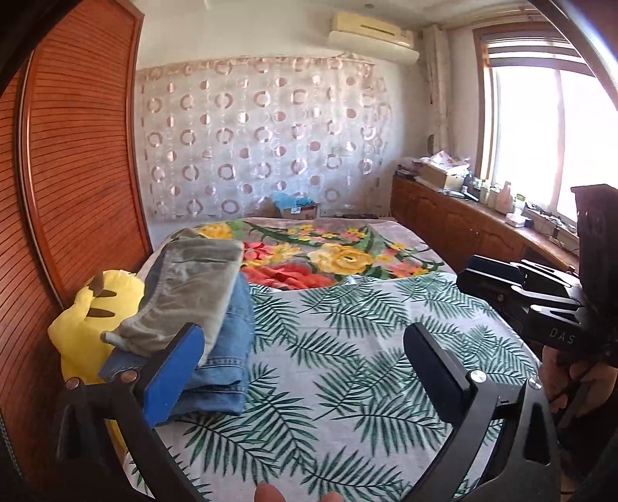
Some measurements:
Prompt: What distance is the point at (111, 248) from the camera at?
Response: I'd say 0.73m.

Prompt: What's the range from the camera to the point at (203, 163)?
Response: Its depth is about 1.74m.

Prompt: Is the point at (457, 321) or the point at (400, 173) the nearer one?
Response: The point at (457, 321) is the nearer one.

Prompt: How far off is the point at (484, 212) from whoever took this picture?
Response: I'd say 1.17m.

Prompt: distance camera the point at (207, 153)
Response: The point at (207, 153) sits about 1.71m away.

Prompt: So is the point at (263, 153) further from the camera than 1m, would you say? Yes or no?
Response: Yes

